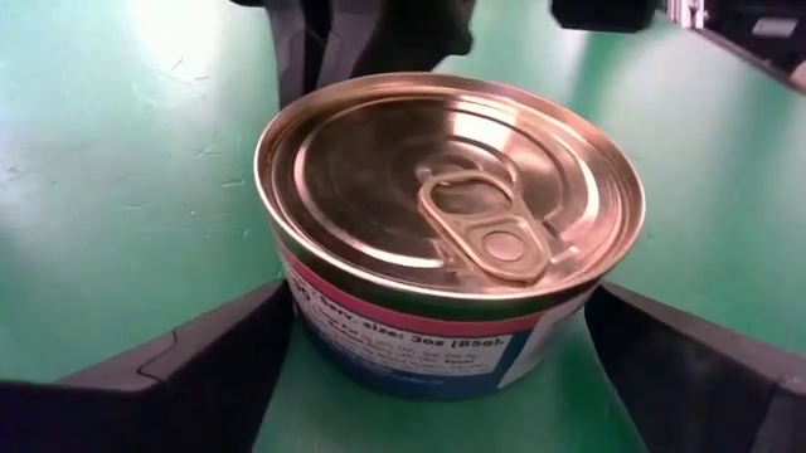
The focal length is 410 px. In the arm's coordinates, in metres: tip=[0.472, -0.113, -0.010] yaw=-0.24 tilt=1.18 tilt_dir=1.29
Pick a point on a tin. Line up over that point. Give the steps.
Tin: pixel (451, 195)
Going straight down, the gripper lands at: (443, 301)
Gap right in the image ~ -0.002 m
Gap up in the image ~ 0.005 m
Image right, in the arm's axes = (cos(yaw), sin(yaw)) = (cos(-0.24), sin(-0.24)) = (0.971, -0.238)
Image up, in the arm's axes = (-sin(yaw), cos(yaw)) = (0.238, 0.971)
Move = gap right * image right + gap up * image up = -0.002 * (0.971, -0.238) + 0.005 * (0.238, 0.971) = (-0.001, 0.005) m
New position = tip + move = (0.472, -0.113) + (-0.001, 0.005) = (0.471, -0.108) m
Length of the move = sqrt((-0.001)**2 + 0.005**2) = 0.005 m
Lined up before moving (within 0.02 m)? 0.005 < 0.02, so yes
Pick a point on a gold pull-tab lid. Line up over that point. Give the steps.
Gold pull-tab lid: pixel (499, 237)
Going straight down, the gripper lands at: (443, 301)
Gap right in the image ~ 0.006 m
Gap up in the image ~ -0.009 m (as if seen from straight overhead; perspective puts the point's pixel above the landing spot)
Image right, in the arm's axes = (cos(yaw), sin(yaw)) = (cos(-0.24), sin(-0.24)) = (0.971, -0.238)
Image up, in the arm's axes = (-sin(yaw), cos(yaw)) = (0.238, 0.971)
Move = gap right * image right + gap up * image up = 0.006 * (0.971, -0.238) + (-0.009) * (0.238, 0.971) = (0.004, -0.010) m
New position = tip + move = (0.472, -0.113) + (0.004, -0.010) = (0.476, -0.123) m
Length of the move = sqrt(0.004**2 + (-0.010)**2) = 0.011 m
Lined up before moving (within 0.02 m)? 0.011 < 0.02, so yes
